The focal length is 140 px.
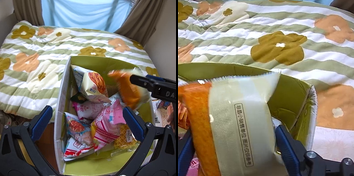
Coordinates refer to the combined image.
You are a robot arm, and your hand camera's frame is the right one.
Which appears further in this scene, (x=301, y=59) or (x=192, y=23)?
(x=192, y=23)

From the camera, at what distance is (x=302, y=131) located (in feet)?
0.583

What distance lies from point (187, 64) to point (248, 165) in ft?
0.669

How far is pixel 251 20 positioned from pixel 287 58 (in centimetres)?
36.9

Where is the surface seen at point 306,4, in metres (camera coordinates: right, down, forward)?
(0.309, -0.565, 0.789)

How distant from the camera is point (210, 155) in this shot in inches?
3.14

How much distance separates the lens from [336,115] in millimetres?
458

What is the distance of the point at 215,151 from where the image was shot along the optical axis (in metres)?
0.081

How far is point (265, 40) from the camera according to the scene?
0.666 meters

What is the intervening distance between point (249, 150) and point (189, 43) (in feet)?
2.662

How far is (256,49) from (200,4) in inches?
27.88

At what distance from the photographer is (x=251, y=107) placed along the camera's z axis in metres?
0.094

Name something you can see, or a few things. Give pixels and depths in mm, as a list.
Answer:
- orange-and-cream snack bag (236,127): 87 mm

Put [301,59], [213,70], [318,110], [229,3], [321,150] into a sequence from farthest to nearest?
[229,3]
[301,59]
[318,110]
[321,150]
[213,70]

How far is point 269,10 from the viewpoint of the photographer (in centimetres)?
79.1

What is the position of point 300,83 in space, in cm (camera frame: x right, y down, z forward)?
(4.7, -0.6, 18.5)

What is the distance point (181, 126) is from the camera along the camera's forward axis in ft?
0.515

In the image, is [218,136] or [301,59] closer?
[218,136]
